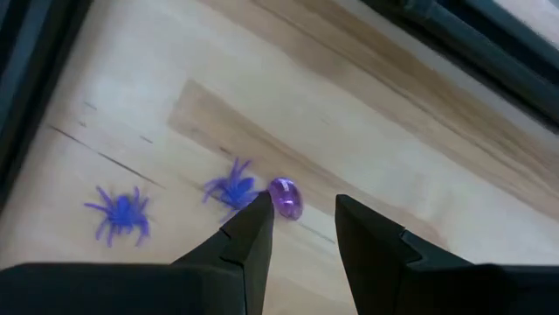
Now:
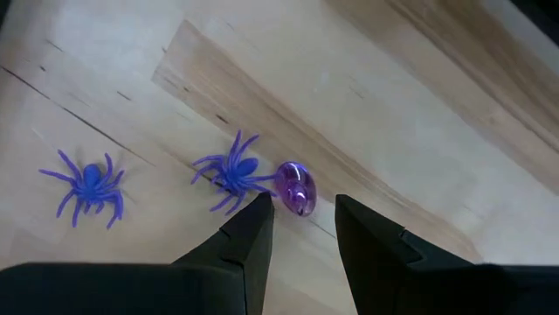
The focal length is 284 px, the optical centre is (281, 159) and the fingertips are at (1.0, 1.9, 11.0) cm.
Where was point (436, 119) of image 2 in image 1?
[387, 134]
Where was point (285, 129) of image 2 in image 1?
[272, 152]
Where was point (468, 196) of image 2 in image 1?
[422, 190]
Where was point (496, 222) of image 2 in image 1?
[448, 209]
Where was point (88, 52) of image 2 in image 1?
[116, 108]
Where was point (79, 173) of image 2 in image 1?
[112, 203]
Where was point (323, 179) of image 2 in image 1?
[306, 189]
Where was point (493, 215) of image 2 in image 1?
[445, 204]
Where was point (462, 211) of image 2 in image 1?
[419, 202]
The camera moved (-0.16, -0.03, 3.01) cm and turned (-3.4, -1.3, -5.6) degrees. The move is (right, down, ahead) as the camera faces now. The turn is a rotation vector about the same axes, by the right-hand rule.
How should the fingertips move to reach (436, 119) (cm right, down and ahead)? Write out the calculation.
Match in image 1: (387, 134)
Lens distortion: small
Corrected for the turn = (387, 134) rotated by (3.4, 1.3, 5.6) degrees = (398, 128)
Disparity in x = 398 - 436 = -38 px
Pixels from centre = 398 - 281 = 117 px
Depth = (focal length × move right - pixels from centre × move ahead) / disparity = (284 × (-0.16) - 117 × 3.01) / (-38) = (-45.44 - 352.17) / (-38) = -397.61 / (-38) = 10.5 cm
Right of the camera = (x - centre x) × depth / focal length = (436 - 281) × 10.5 / 284 = 5.7 cm
Down from the camera = (y - centre y) × depth / focal length = (119 - 159) × 10.5 / 284 = -1.5 cm
Offset = (right, down, depth) - fingertips = (5.7, -1.5, 10.5) - (1.0, 1.9, 11.0) = (4.7, -3.4, -0.5) cm
Would the fingertips close on that exact spot? no
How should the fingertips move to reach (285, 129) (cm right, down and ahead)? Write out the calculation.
Match in image 1: (272, 152)
Lens distortion: small
Corrected for the turn = (272, 152) rotated by (3.4, 1.3, 5.6) degrees = (280, 135)
Disparity in y = 135 - 129 = 6 px, too small to triangulate
Depth by eye ≈ 10.5 cm
Right of the camera = (x - centre x) × depth / focal length = (285 - 281) × 10.5 / 284 = 0.1 cm
Down from the camera = (y - centre y) × depth / focal length = (129 - 159) × 10.5 / 284 = -1.1 cm
Offset = (right, down, depth) - fingertips = (0.1, -1.1, 10.5) - (1.0, 1.9, 11.0) = (-0.9, -3.0, -0.5) cm
Would the fingertips close on that exact spot? no
